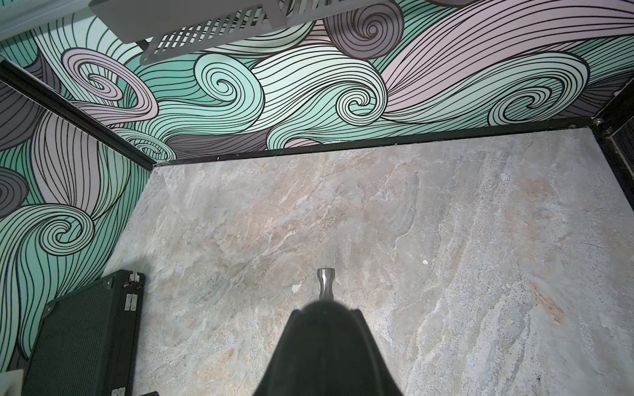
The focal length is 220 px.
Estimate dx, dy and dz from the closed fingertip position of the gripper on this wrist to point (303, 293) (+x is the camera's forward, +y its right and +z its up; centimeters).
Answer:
(33.4, -3.7, -12.6)

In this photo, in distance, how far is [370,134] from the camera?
0.566 meters

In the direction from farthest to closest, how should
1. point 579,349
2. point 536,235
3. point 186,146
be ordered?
1. point 186,146
2. point 536,235
3. point 579,349

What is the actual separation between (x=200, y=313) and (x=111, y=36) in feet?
1.765

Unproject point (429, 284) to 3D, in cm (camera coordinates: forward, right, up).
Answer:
(38.4, 18.5, -14.3)

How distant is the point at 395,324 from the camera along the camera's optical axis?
1.218ft

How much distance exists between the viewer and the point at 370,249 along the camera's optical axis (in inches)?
17.17

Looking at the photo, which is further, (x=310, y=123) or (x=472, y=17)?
(x=310, y=123)

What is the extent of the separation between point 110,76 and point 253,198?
0.401 meters

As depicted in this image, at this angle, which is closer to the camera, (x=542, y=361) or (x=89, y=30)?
(x=542, y=361)

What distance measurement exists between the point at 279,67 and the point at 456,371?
570 mm

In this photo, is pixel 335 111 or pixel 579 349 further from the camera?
pixel 335 111

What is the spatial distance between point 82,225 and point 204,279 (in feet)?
1.361

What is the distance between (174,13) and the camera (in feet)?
0.725

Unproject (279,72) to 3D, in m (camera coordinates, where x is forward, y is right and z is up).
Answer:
(0.454, -0.088, 0.235)

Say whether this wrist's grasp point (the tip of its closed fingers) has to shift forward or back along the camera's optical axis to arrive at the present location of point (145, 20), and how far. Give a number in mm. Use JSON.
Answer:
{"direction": "forward", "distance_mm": 135}

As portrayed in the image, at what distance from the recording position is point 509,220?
39.5cm

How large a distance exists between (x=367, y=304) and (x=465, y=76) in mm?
435

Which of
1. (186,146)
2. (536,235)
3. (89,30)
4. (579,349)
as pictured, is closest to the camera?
(579,349)

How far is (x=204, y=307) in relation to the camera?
47.1 cm

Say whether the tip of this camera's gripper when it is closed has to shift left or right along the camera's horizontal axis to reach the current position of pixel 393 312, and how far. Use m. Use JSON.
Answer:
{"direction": "right", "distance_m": 0.121}

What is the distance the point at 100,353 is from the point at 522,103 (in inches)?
37.17

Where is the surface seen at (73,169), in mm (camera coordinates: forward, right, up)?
(594, -667, 67)

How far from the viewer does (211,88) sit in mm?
500

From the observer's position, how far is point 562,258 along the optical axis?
353 millimetres

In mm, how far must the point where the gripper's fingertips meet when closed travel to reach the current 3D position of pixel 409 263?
356

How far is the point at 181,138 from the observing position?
0.655 m
